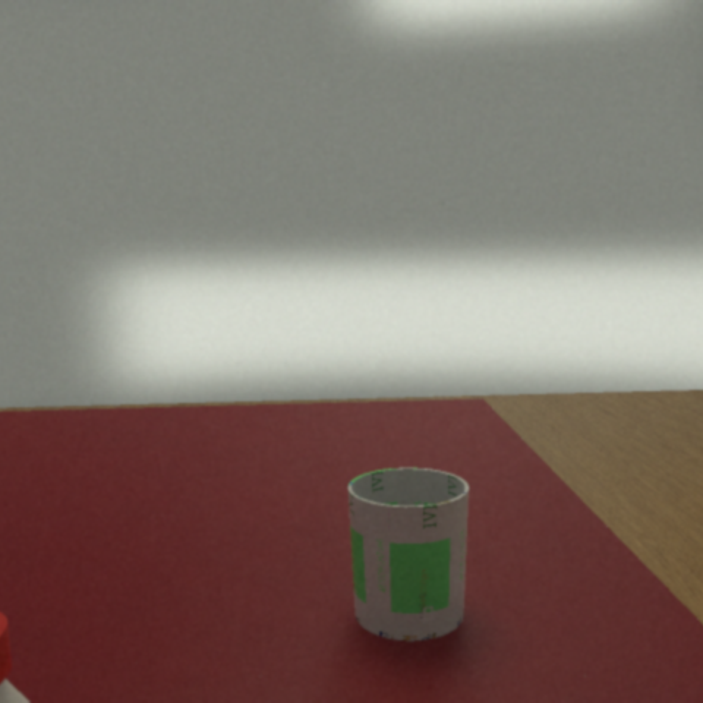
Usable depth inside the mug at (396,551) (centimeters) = 9
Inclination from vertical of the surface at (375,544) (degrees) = 2
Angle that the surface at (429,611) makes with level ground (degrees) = 88
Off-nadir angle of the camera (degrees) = 82
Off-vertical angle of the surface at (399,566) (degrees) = 2
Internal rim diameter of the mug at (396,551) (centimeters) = 8
